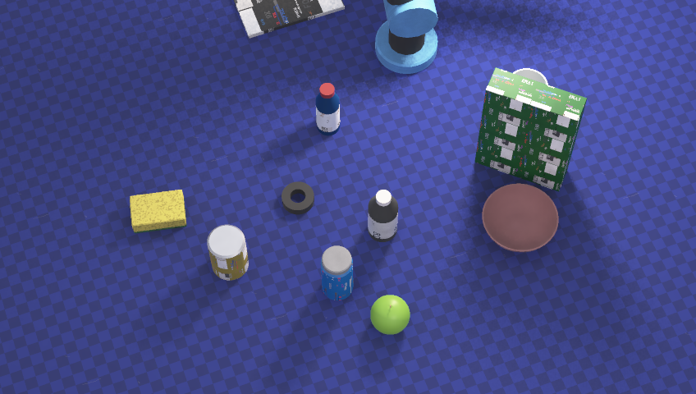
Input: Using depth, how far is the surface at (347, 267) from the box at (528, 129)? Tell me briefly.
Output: Just about 0.45 meters.
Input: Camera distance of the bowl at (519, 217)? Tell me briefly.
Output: Approximately 2.80 meters.
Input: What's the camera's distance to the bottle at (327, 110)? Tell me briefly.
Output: 2.81 meters.
